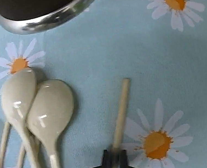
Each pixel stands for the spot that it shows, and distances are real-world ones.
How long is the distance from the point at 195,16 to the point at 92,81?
0.381 ft

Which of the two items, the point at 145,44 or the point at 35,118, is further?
the point at 145,44

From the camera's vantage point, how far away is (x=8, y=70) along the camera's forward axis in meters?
0.137

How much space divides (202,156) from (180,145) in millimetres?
26

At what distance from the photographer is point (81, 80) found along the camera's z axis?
131mm

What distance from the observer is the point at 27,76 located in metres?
0.117

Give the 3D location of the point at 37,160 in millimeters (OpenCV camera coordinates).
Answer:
(-53, 59, 116)

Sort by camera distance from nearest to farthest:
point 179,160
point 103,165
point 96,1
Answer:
point 103,165 < point 179,160 < point 96,1

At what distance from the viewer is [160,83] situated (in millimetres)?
128

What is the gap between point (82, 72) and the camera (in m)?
0.132

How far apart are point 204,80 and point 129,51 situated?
69 millimetres

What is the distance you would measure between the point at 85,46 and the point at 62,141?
0.258 feet

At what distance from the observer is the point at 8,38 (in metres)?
0.142

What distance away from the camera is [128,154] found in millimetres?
120

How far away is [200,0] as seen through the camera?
13.8 cm

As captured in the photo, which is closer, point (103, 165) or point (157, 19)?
point (103, 165)

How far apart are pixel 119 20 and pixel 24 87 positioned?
9.3cm

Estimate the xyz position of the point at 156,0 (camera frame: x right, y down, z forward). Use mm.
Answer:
(47, -81, 139)

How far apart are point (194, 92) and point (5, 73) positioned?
16.6 centimetres

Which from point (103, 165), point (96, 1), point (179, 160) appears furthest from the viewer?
point (96, 1)

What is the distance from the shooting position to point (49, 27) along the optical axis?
13.9 cm

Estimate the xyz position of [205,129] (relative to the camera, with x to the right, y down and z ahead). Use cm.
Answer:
(8.6, 3.5, 12.0)
